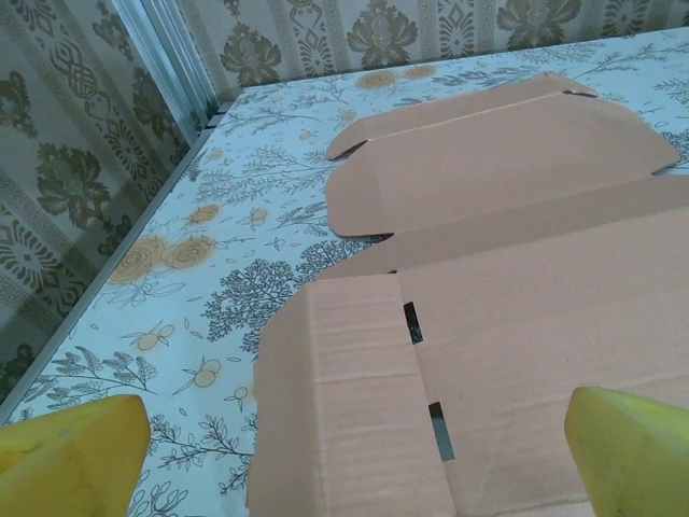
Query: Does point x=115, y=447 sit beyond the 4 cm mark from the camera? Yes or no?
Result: yes
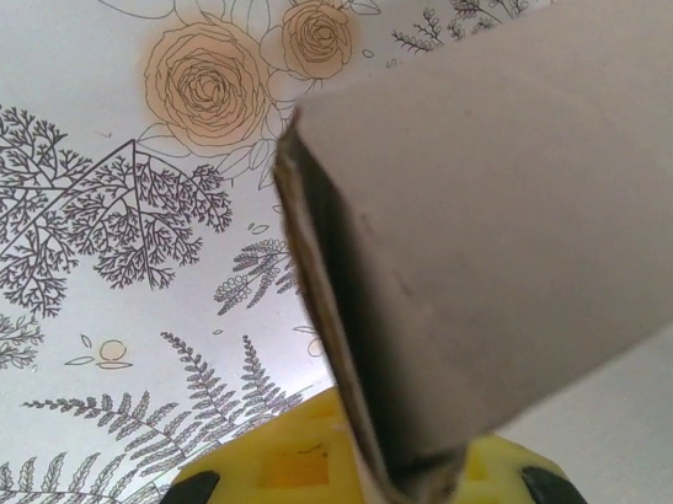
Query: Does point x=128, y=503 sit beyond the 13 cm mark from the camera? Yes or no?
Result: yes
